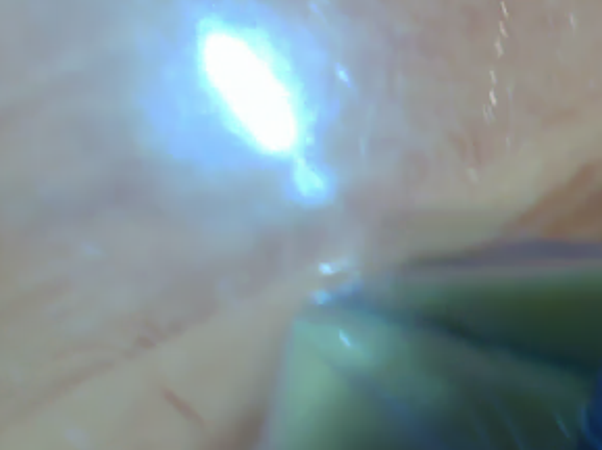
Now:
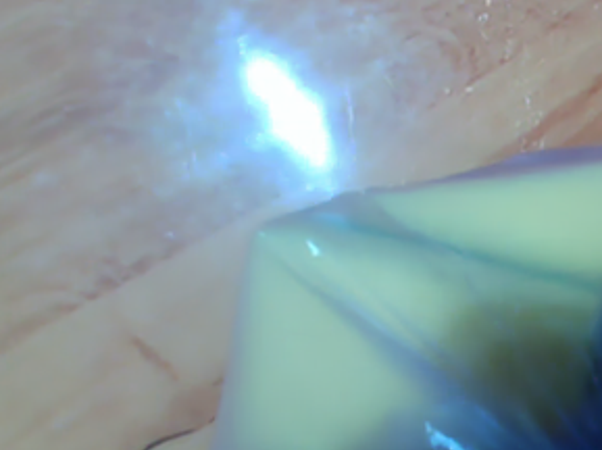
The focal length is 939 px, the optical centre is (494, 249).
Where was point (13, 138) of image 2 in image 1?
[61, 214]
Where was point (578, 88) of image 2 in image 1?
[568, 174]
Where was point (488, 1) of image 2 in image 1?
[491, 95]
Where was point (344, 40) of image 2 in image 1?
[362, 129]
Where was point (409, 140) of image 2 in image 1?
[417, 219]
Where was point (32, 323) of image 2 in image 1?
[76, 380]
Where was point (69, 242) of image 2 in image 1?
[111, 308]
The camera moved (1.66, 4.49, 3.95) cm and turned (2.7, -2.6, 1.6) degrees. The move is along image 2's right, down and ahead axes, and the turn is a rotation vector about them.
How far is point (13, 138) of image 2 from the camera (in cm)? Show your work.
Match in image 1: (61, 214)
Lens distortion: small
Without the rotation = (61, 214) rotated by (-2.7, 2.6, -1.6) degrees = (112, 270)
Shift in y = 270 − 138 = 132 px
Pixels from centre = 270 − 249 = 21 px
Depth = (focal length × move down − pixels from centre × move ahead) ÷ shift = (939 × 4.49 − 21 × 3.95) ÷ 132 = (4216.11 − 82.95) ÷ 132 = 4133.16 ÷ 132 = 31.3 cm
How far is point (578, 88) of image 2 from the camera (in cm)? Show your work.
Match in image 1: (568, 174)
Lens distortion: small
Without the rotation = (568, 174) rotated by (-2.7, 2.6, -1.6) degrees = (609, 216)
Shift in y = 216 − 88 = 128 px
Pixels from centre = 216 − 249 = -33 px
Depth = (focal length × move down − pixels from centre × move ahead) ÷ shift = (939 × 4.49 − (-33) × 3.95) ÷ 128 = (4216.11 − (-130.35)) ÷ 128 = 4346.46 ÷ 128 = 34.0 cm
